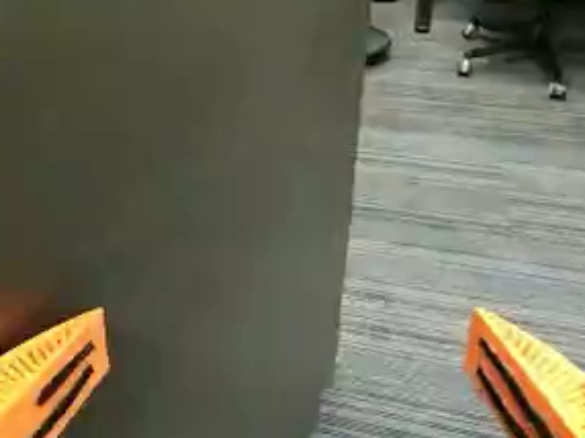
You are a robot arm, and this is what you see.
Work out how far point (401, 289) is from point (21, 428). Report lengths in feet. Return JSON.
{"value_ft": 4.0}
If I'm looking through this camera, how far away is point (365, 330) (feet)? Return JSON.
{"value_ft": 3.9}
distance from camera to point (438, 224) (feet)? Return JSON.
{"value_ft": 4.8}
i need the depth for point (463, 393)
Report lengths in feet. Return JSON.
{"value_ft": 3.5}
If I'm looking through this camera, how far away is point (383, 220) (feet)? Return JSON.
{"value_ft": 4.8}
How far away does point (401, 289) sit from the point where this was shot (feet)? Return JSON.
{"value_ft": 4.2}
